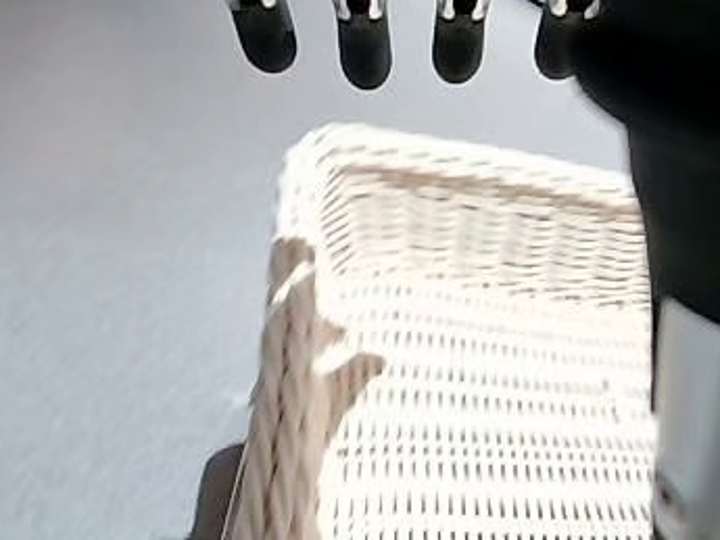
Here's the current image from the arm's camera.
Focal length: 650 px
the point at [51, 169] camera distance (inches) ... 23.2
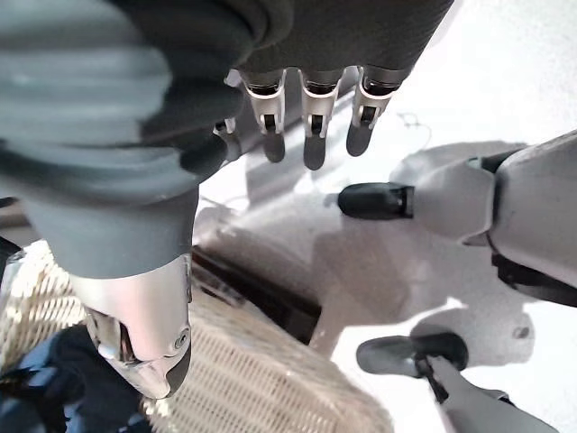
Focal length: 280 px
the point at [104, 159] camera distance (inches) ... 2.1
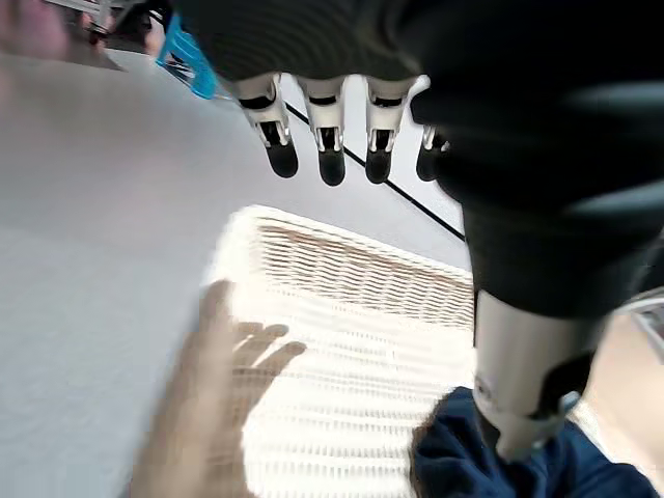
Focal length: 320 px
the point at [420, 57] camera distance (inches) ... 2.2
